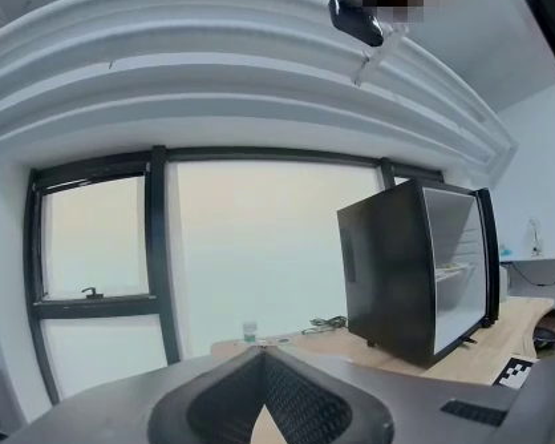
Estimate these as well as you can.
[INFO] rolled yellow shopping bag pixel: can't see any rolled yellow shopping bag
